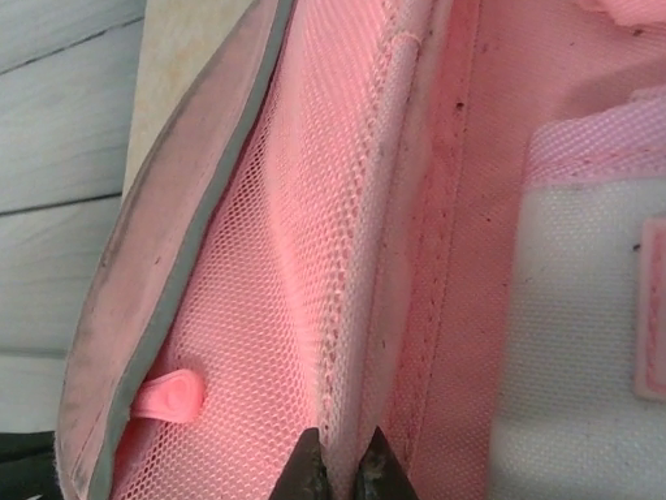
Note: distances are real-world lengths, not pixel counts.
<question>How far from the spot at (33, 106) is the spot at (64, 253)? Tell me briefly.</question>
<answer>Around 18 cm.</answer>
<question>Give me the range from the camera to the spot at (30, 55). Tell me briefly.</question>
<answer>Approximately 60 cm.</answer>
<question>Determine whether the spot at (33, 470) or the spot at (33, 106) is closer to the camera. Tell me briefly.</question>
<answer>The spot at (33, 470), it seems.</answer>
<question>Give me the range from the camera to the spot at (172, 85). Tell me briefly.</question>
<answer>The spot at (172, 85) sits about 53 cm away.</answer>
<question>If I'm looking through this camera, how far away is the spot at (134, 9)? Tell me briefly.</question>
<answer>Somewhere near 65 cm.</answer>
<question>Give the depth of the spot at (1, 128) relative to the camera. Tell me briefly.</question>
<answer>About 60 cm from the camera.</answer>
